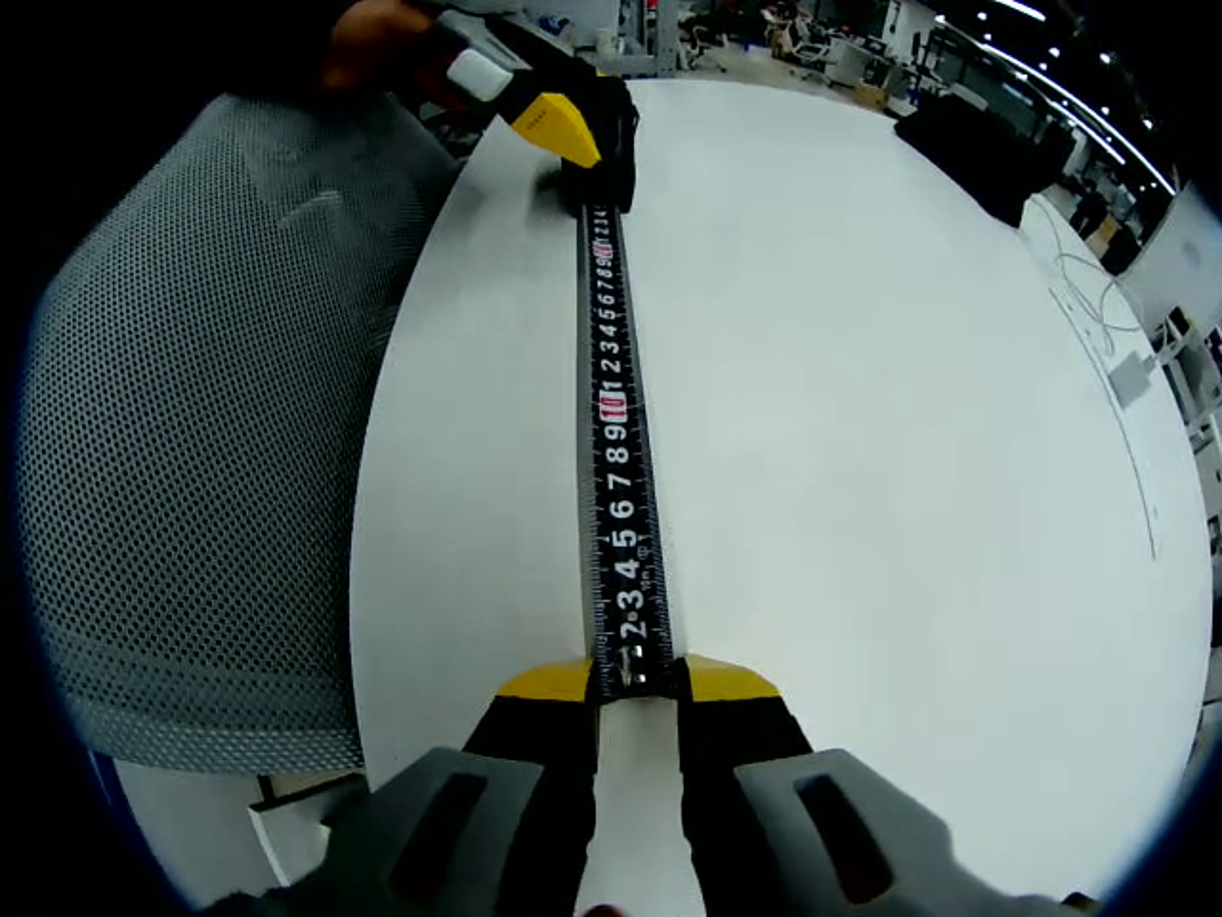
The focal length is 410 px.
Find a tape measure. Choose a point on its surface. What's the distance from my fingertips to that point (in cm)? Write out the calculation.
Where the fingertips would meet: pixel (638, 655), depth ≈ 12.5 cm
Tape measure: pixel (625, 574), depth ≈ 12.8 cm
Ahead = object depth - fingertip depth = 12.8 - 12.5 = 0.3 cm
Right of the fingertips ≈ -0.5 cm
Down from the fingertips ≈ -2.8 cm
Straight-line distance = √(ahead² + right² + down²) = √(0.3² + (-0.5)² + (-2.8)²) = 2.9 cm
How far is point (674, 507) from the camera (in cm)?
14.9
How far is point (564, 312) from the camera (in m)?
0.186
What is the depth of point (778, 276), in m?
0.194
